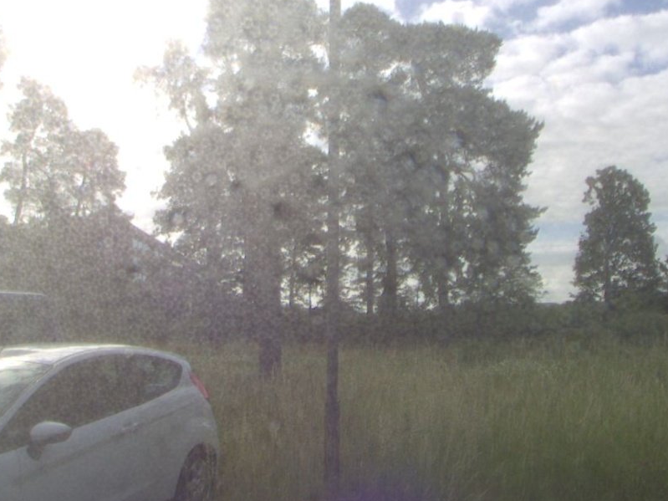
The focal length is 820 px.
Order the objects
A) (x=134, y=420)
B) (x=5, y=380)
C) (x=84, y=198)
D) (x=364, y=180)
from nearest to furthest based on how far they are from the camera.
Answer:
1. (x=134, y=420)
2. (x=5, y=380)
3. (x=364, y=180)
4. (x=84, y=198)

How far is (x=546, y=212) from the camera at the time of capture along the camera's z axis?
156ft

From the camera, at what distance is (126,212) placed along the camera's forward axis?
62123 mm

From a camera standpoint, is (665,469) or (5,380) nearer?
(5,380)

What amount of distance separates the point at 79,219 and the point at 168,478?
5828 cm

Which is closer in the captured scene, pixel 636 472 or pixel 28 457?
pixel 28 457

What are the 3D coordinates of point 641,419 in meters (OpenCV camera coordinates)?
(2.72, 1.46, 7.54)

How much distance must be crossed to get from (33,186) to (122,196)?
10663mm

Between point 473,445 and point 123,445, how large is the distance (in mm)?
2465

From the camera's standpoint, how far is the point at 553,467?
23.3 ft

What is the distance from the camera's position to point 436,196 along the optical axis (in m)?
52.5

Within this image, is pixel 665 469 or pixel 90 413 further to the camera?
pixel 665 469

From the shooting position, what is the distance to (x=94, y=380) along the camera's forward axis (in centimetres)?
597

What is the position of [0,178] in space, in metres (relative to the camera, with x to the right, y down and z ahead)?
(-27.34, -5.73, 65.79)

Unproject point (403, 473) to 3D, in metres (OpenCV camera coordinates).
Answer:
(0.44, 1.37, 5.22)

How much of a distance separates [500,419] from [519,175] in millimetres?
43732

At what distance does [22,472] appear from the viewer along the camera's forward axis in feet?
15.6

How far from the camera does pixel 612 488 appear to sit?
22.5ft

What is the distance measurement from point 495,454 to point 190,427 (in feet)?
7.90

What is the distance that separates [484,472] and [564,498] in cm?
171

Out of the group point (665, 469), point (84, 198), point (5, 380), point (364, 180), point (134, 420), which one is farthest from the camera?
point (84, 198)

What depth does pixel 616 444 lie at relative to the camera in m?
7.62

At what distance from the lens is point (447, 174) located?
162 ft
